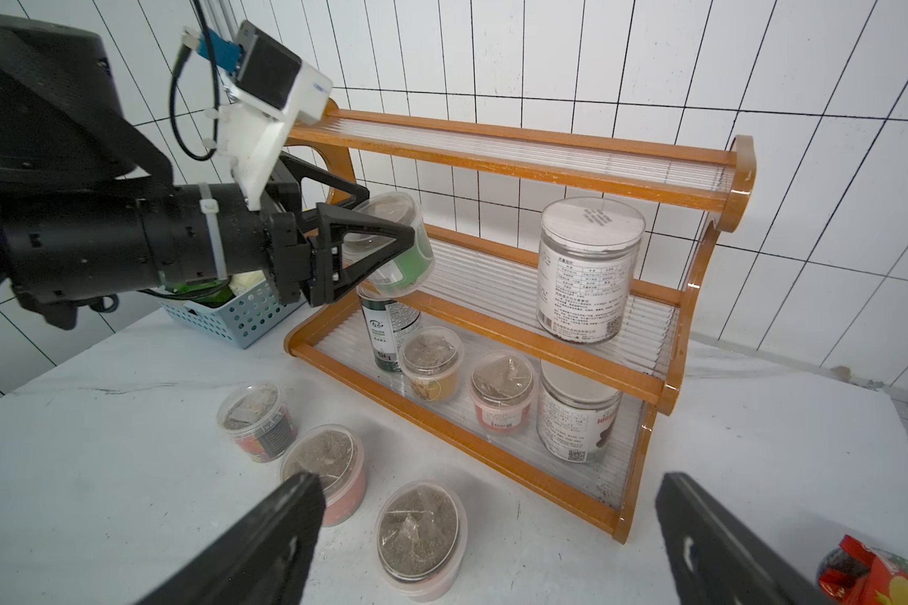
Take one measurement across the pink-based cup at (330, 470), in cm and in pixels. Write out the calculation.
Physical size ≈ 8.7 cm
Endpoints: (301, 438), (360, 503)
Size in pixels = √((360 - 301)² + (503 - 438)²) = 88 px
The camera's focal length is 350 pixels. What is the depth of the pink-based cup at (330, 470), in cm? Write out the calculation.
Depth = focal length · physical size / size in pixels = 350 · 8.7 / 88 = 34.6 cm
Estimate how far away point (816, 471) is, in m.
0.385
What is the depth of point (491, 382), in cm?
39.3
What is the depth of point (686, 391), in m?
0.470
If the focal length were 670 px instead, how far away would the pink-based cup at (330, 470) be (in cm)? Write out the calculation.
Depth = focal length · physical size / size in pixels = 670 · 8.7 / 88 = 66.2 cm
